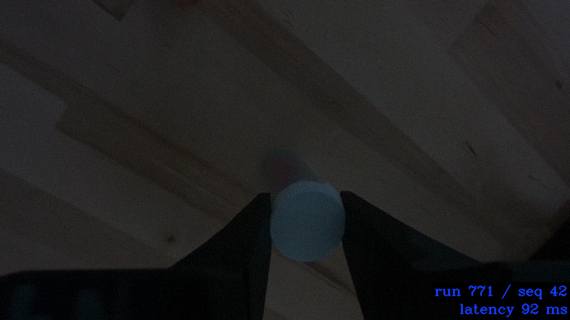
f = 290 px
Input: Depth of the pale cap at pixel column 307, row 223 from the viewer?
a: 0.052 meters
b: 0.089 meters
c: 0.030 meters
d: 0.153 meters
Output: b
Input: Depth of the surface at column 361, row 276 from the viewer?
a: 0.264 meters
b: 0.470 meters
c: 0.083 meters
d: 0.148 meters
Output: c
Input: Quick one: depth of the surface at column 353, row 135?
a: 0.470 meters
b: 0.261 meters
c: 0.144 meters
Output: c
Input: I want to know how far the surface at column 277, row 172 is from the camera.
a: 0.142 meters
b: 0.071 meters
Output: a
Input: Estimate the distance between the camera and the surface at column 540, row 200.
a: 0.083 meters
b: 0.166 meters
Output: b
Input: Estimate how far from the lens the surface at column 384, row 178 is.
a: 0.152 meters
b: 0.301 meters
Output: a
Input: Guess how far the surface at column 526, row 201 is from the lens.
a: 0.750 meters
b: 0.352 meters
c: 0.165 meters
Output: c
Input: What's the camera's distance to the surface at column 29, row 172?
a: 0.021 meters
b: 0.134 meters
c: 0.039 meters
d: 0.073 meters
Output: b
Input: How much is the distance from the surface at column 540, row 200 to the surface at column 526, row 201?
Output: 0.009 meters
